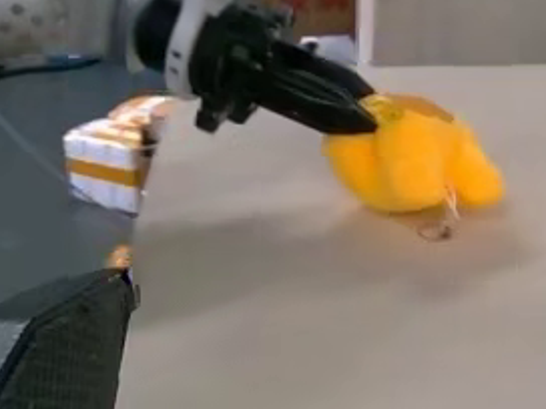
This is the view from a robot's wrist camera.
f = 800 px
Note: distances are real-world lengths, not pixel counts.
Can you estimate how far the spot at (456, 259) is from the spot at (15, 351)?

roughly 14.3 inches

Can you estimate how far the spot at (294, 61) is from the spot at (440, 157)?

roughly 3.6 inches

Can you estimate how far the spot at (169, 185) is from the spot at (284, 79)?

roughly 5.9 inches

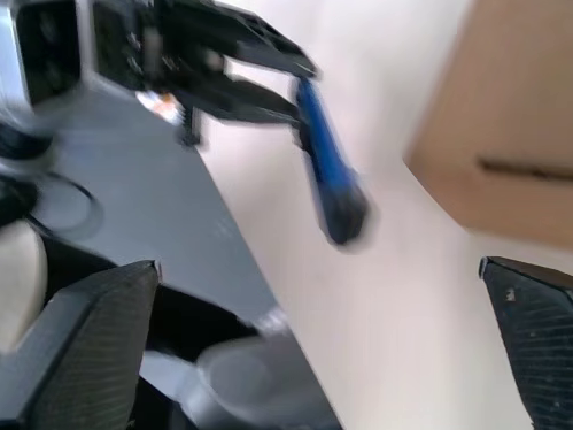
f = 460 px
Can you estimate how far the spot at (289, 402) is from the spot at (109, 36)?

roughly 13.3 inches

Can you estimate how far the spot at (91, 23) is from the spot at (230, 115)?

roughly 2.9 inches

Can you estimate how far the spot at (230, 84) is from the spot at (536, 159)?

roughly 5.1 inches

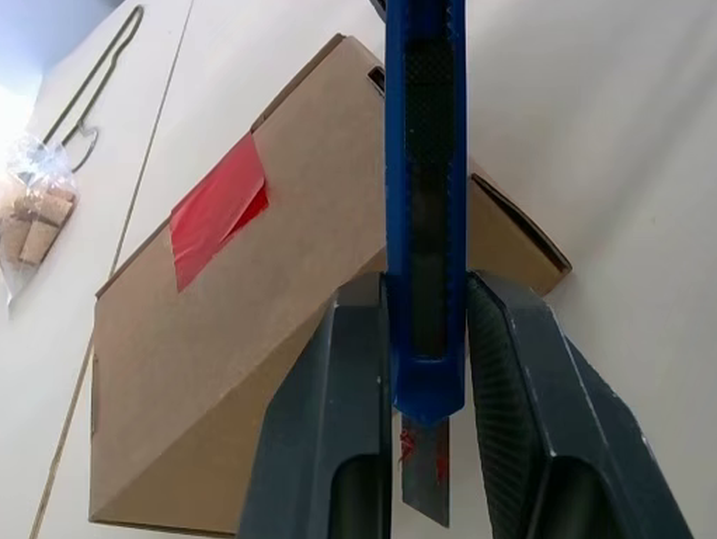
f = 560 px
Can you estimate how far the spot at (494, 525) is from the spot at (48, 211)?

roughly 19.0 inches

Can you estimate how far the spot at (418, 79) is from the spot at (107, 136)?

roughly 19.0 inches

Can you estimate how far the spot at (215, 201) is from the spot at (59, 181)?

roughly 15.2 inches

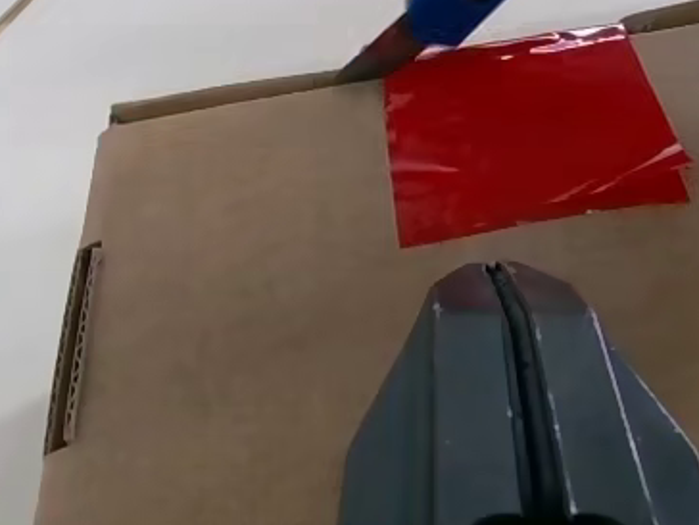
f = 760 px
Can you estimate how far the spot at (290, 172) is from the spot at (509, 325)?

roughly 2.2 inches

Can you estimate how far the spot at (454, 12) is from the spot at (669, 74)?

roughly 1.6 inches

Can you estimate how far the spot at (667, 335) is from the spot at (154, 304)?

roughly 2.9 inches

